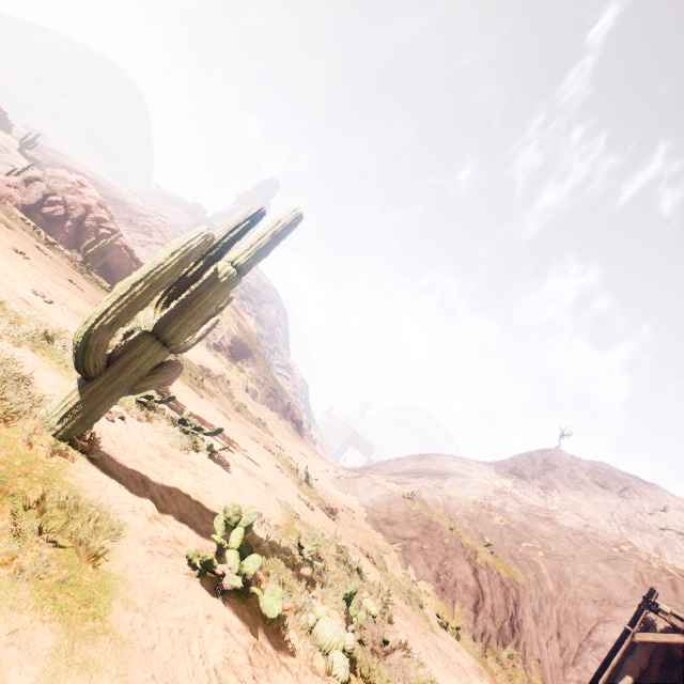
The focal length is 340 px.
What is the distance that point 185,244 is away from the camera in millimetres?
3385

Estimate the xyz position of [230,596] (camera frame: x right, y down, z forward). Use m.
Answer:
(-0.99, 2.27, 3.04)

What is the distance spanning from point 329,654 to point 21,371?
425 cm

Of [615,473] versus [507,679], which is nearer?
[507,679]

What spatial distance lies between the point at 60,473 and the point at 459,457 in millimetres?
48302

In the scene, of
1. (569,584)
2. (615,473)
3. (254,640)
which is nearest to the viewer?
(254,640)

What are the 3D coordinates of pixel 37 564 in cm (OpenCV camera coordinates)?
(-164, 120, 184)

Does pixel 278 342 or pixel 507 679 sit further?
pixel 278 342

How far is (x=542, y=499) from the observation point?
33594 millimetres

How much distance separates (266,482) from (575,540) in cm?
1878

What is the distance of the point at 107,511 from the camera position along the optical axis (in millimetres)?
2611

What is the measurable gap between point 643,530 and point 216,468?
1690 inches

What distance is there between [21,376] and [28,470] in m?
1.55

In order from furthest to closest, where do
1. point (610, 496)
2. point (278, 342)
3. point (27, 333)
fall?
point (278, 342) > point (610, 496) > point (27, 333)

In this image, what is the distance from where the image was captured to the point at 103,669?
166 centimetres

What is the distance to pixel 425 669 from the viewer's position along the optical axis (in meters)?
5.63

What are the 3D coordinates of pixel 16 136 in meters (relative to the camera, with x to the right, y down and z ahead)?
(-63.87, -40.38, 67.12)

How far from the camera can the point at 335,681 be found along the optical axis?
305 centimetres

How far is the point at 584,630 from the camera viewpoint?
44.8 feet

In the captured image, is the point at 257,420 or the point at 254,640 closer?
the point at 254,640

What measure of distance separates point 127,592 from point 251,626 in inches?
46.5

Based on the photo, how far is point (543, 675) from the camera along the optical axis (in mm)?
11391

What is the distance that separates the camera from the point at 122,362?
11.1 ft
